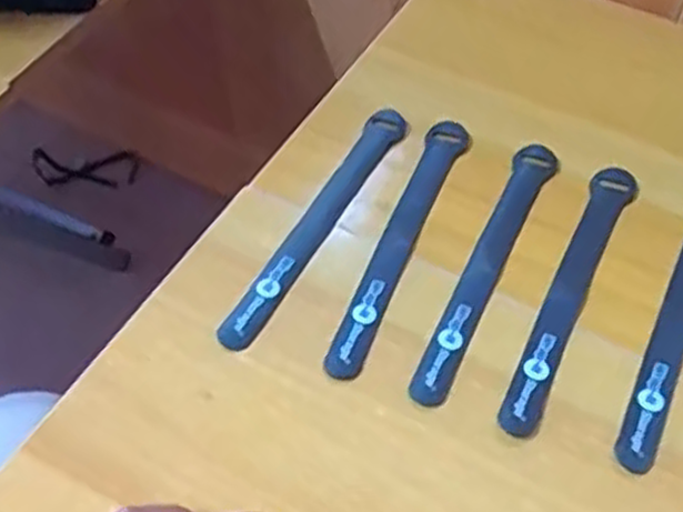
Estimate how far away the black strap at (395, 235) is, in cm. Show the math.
Edge pixels: (457, 123), (333, 377)
Real span ~ 16.7 cm
Apparent span = sqrt((457 - 333)**2 + (377 - 123)**2) = 283 px
Focal length ~ 820 px
Distance from the camera = focal length * real span / apparent span = 820 * 16.7 / 283 = 48.4 cm
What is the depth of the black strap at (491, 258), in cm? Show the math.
Edge pixels: (546, 147), (419, 404)
Real span ~ 16.5 cm
Apparent span = sqrt((546 - 419)**2 + (404 - 147)**2) = 287 px
Distance from the camera = focal length * real span / apparent span = 820 * 16.5 / 287 = 47.1 cm
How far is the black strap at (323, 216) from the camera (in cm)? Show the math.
Edge pixels: (397, 112), (224, 347)
Real span ~ 17.4 cm
Apparent span = sqrt((397 - 224)**2 + (347 - 112)**2) = 292 px
Distance from the camera = focal length * real span / apparent span = 820 * 17.4 / 292 = 48.9 cm
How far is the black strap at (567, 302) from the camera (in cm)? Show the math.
Edge pixels: (622, 169), (509, 434)
Real span ~ 16.3 cm
Apparent span = sqrt((622 - 509)**2 + (434 - 169)**2) = 288 px
Distance from the camera = focal length * real span / apparent span = 820 * 16.3 / 288 = 46.4 cm
